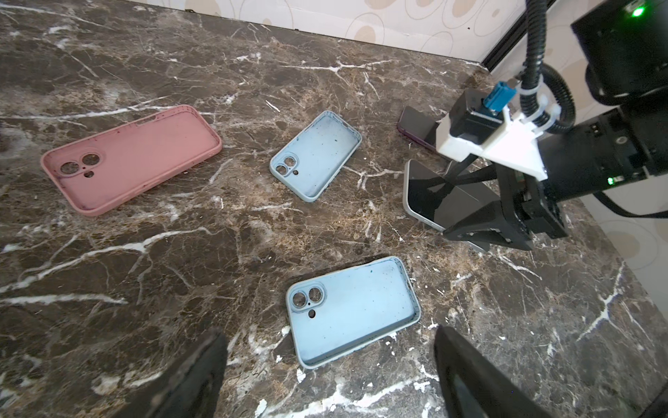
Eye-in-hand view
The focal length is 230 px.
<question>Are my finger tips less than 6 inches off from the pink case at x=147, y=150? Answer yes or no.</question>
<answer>No.</answer>
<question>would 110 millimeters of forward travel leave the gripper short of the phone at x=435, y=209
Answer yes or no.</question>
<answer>Yes.</answer>
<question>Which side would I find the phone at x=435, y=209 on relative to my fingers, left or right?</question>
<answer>Right.</answer>
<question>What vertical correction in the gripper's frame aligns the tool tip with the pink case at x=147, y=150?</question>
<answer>Up by 1.0 inches.</answer>
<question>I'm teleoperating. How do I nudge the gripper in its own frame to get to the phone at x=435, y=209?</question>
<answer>Right by 6.1 inches, down by 2.6 inches, forward by 9.5 inches.</answer>
